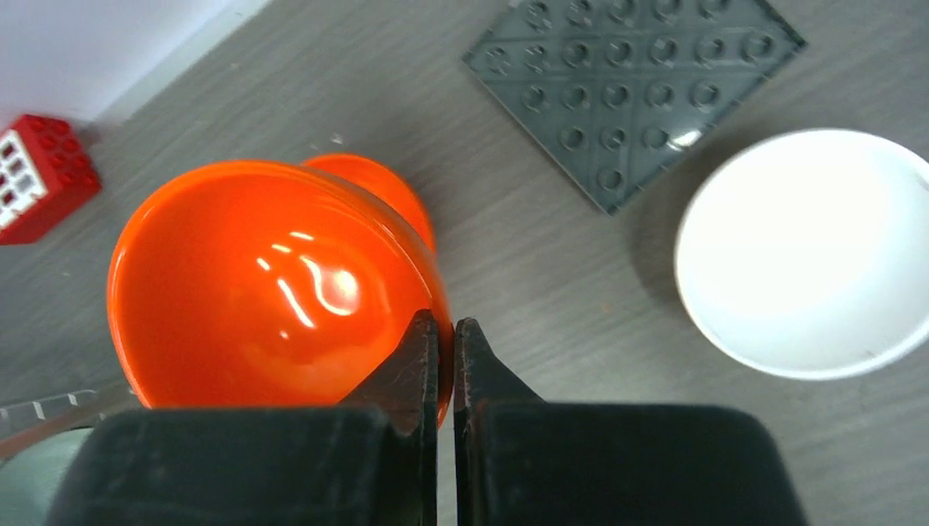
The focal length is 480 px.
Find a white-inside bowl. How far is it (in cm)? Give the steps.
Pixel: (801, 258)
Edge pixels: (801, 132), (801, 378)
Size in pixels = 378 - 132 = 246 px
Real size: about 11.7 cm
Depth = focal length * real size / size in pixels = 480 * 11.7 / 246 = 22.8 cm
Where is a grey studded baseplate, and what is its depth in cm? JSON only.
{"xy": [617, 76], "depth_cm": 26.2}
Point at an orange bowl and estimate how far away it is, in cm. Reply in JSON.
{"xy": [275, 276], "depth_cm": 16.5}
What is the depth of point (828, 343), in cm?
23.1
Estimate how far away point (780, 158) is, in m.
0.220
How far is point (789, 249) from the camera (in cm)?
23.8
